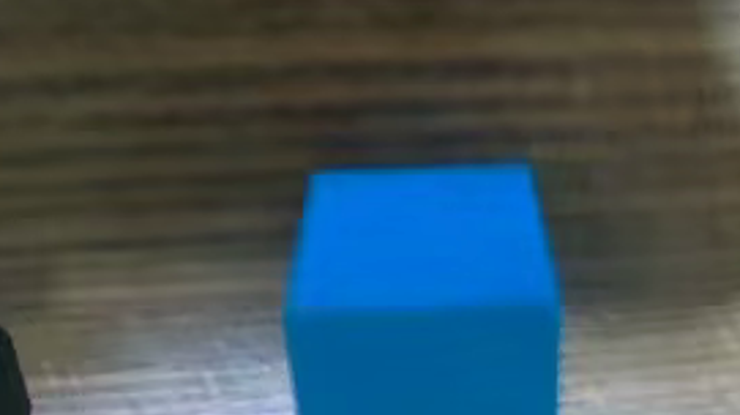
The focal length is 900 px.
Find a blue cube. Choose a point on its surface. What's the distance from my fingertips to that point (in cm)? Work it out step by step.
Where the fingertips would meet: at (432, 382), depth ≈ 9.9 cm
Blue cube: at (424, 293), depth ≈ 8.3 cm
Forward = object depth - fingertip depth = 8.3 - 9.9 = -1.6 cm
Right of the fingertips ≈ -0.1 cm
Down from the fingertips ≈ -1.3 cm
Distance = sqrt(forward^2 + right^2 + down^2) = sqrt((-1.6)^2 + (-0.1)^2 + (-1.3)^2) = 2.1 cm
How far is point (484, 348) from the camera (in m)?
0.08
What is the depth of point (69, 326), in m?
0.11
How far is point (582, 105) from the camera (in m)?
0.10
